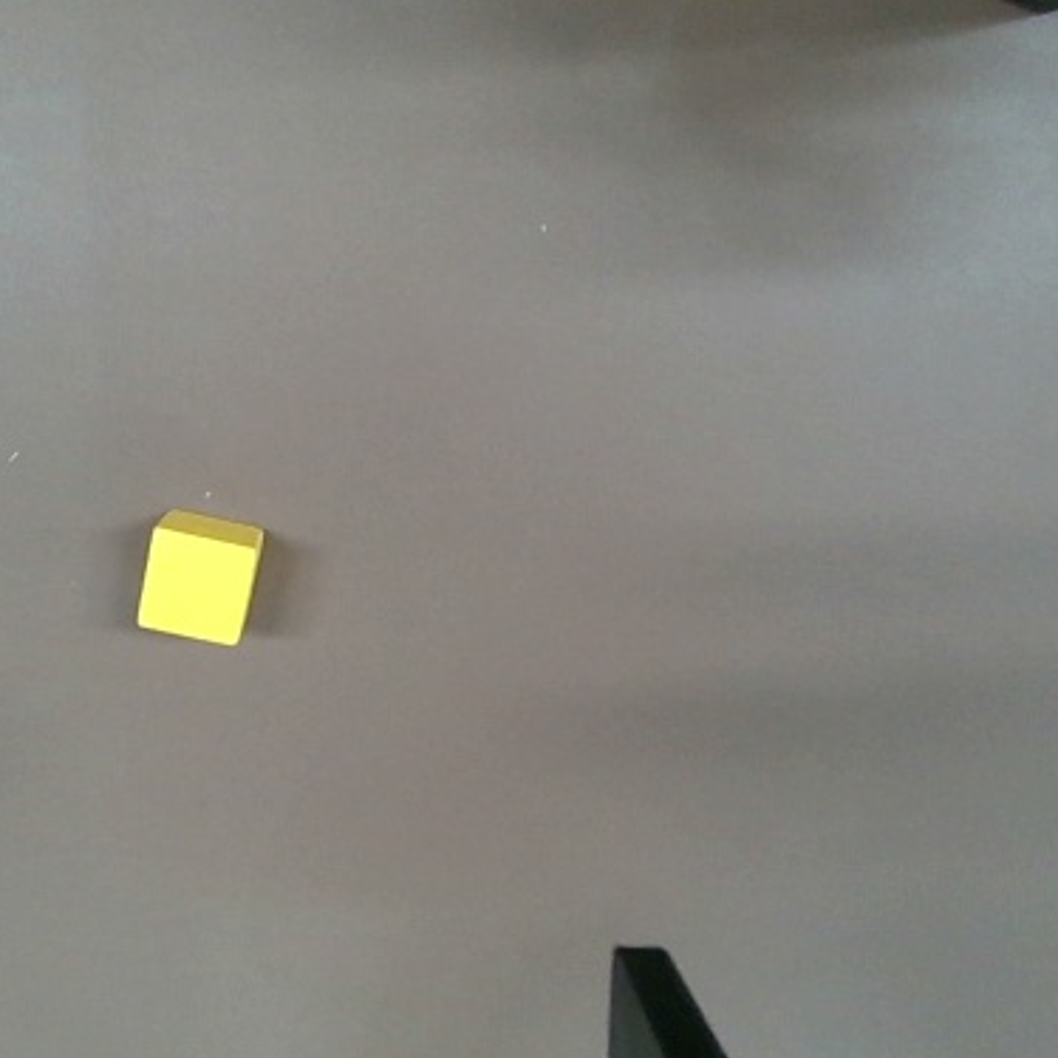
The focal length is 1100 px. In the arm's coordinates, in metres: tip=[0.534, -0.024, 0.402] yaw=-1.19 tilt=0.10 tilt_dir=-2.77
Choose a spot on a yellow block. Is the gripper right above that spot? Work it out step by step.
Yellow block: pixel (205, 558)
Where the gripper would land: (343, 525)
Gap right in the image ≈ -0.064 m
Gap up in the image ≈ -0.007 m
Image right, in the arm's axes = (cos(yaw), sin(yaw)) = (cos(-1.19), sin(-1.19)) = (0.372, -0.928)
Image up, in the arm's axes = (-sin(yaw), cos(yaw)) = (0.928, 0.372)
Move = gap right × image right + gap up × image up = -0.064 × (0.372, -0.928) + (-0.007) × (0.928, 0.372) = (-0.030, 0.057) m
Target = tip + move = (0.534, -0.024) + (-0.030, 0.057) = (0.504, 0.033) m
Distance to move = √((-0.030)² + 0.057²) = 0.064 m
Lined up (within 0.02 m)? 0.064 ≥ 0.02, so no
